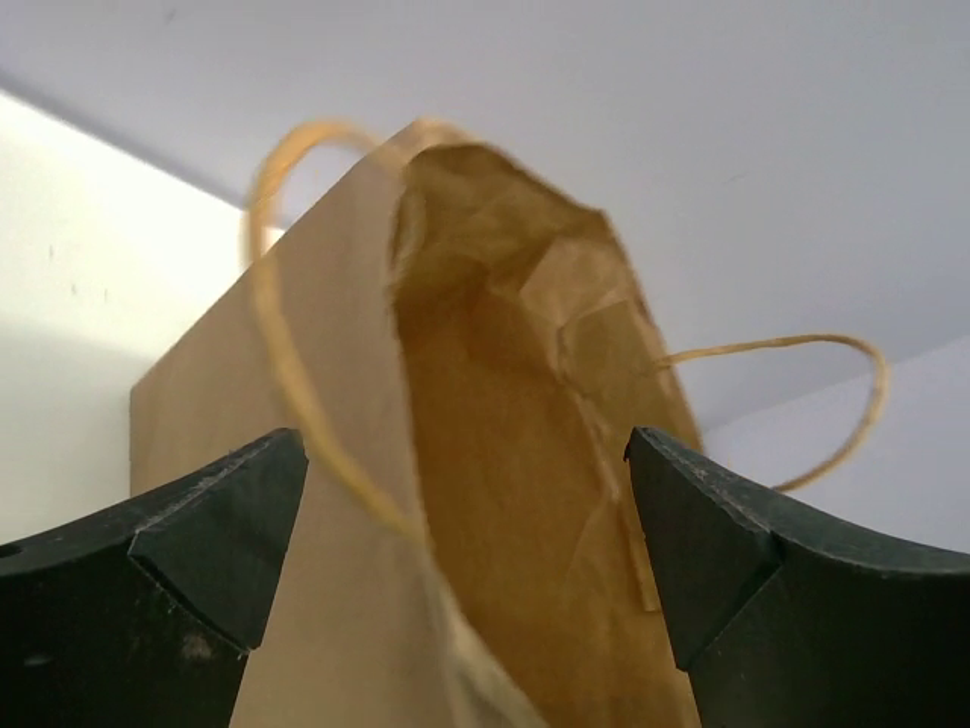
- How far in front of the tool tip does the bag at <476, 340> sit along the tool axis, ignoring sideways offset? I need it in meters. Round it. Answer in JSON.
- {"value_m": 0.15}
